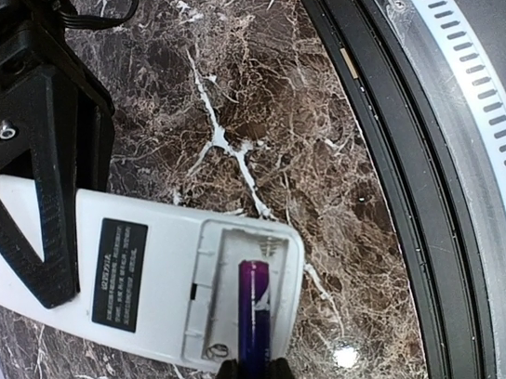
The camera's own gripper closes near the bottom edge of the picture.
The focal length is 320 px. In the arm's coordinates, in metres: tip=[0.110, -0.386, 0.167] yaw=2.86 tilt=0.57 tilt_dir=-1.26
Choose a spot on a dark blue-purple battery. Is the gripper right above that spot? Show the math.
Dark blue-purple battery: at (254, 280)
Going straight down, the gripper lands at: (255, 371)
Error right in the image ~ -0.001 m
Error up in the image ~ 0.031 m
Image right, in the arm's axes = (cos(yaw), sin(yaw)) = (cos(2.86), sin(2.86)) = (-0.961, 0.278)
Image up, in the arm's axes = (-sin(yaw), cos(yaw)) = (-0.278, -0.961)
Move = error right * image right + error up * image up = -0.001 * (-0.961, 0.278) + 0.031 * (-0.278, -0.961) = (-0.008, -0.030) m
New position = tip + move = (0.110, -0.386) + (-0.008, -0.030) = (0.102, -0.416) m
Length of the move = sqrt((-0.008)**2 + (-0.030)**2) = 0.031 m
Lined up (within 0.02 m)? 0.031 >= 0.02, so no
